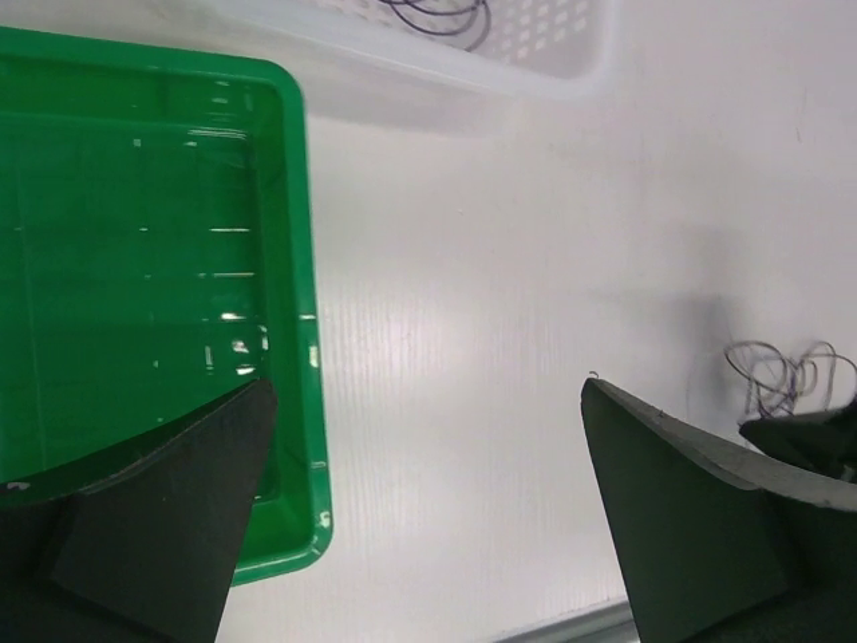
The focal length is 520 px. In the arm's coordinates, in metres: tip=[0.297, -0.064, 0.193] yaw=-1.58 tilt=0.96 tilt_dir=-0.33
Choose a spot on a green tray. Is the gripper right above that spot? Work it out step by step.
Green tray: at (156, 241)
Spot straight below the gripper: (310, 369)
Error right in the image ≈ -0.071 m
Error up in the image ≈ 0.068 m
Image right, in the arm's axes = (cos(yaw), sin(yaw)) = (cos(-1.58), sin(-1.58)) = (-0.009, -1.000)
Image up, in the arm's axes = (-sin(yaw), cos(yaw)) = (1.000, -0.009)
Move = error right × image right + error up × image up = -0.071 × (-0.009, -1.000) + 0.068 × (1.000, -0.009) = (0.069, 0.070) m
New position = tip + move = (0.297, -0.064) + (0.069, 0.070) = (0.366, 0.006) m
Length of the move = √(0.069² + 0.070²) = 0.098 m
Lined up (within 0.02 m)? 0.098 ≥ 0.02, so no
